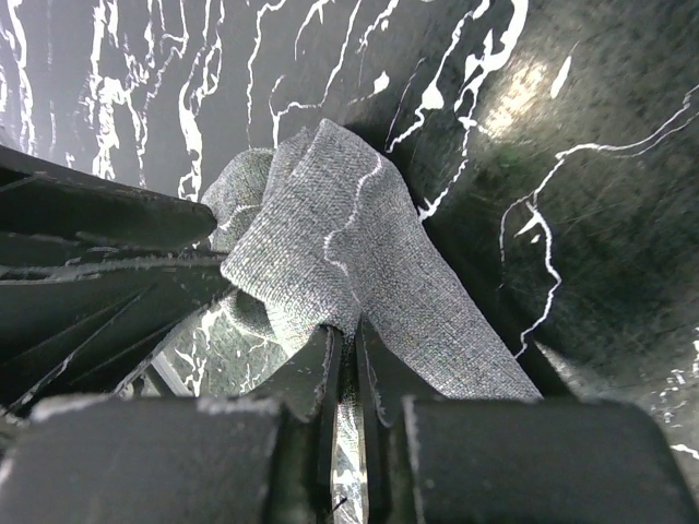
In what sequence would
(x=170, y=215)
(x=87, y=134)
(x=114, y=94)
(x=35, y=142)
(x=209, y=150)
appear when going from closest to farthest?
(x=170, y=215) → (x=209, y=150) → (x=114, y=94) → (x=87, y=134) → (x=35, y=142)

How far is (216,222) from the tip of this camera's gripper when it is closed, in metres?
0.07

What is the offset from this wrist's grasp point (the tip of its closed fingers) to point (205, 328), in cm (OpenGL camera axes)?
(-9.3, -2.0, -12.3)

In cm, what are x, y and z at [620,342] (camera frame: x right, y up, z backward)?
(7.9, -2.2, -12.6)

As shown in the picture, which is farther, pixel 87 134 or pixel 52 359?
pixel 87 134

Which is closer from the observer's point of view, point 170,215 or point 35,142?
point 170,215

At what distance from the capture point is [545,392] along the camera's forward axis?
0.476ft

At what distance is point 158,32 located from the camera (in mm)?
219

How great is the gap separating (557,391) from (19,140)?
0.47 m

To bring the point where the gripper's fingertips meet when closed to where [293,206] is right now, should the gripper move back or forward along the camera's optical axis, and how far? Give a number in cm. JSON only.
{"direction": "back", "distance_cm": 2.7}

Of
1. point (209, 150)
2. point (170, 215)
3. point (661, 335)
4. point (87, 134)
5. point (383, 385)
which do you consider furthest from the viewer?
point (87, 134)

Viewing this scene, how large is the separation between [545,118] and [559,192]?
0.86 inches

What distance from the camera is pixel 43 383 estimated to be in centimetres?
12.0

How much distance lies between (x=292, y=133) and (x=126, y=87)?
0.14m

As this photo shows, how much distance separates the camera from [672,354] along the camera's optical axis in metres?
0.12

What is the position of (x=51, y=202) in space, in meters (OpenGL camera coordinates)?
(-0.097, 0.021, -0.136)

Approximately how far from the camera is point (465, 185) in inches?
5.59

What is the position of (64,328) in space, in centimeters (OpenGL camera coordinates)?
(-8.5, -1.8, -12.4)

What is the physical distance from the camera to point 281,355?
9.09 inches

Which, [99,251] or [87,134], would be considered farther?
[87,134]

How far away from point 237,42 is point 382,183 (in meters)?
0.11

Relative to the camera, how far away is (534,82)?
0.12 m

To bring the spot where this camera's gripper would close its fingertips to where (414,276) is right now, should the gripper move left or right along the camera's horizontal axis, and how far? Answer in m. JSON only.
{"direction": "right", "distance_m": 0.022}

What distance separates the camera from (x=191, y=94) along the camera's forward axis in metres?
0.22

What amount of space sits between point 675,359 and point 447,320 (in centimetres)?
6.4

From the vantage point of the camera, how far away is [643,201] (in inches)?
4.45

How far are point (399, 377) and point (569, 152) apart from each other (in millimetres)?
82
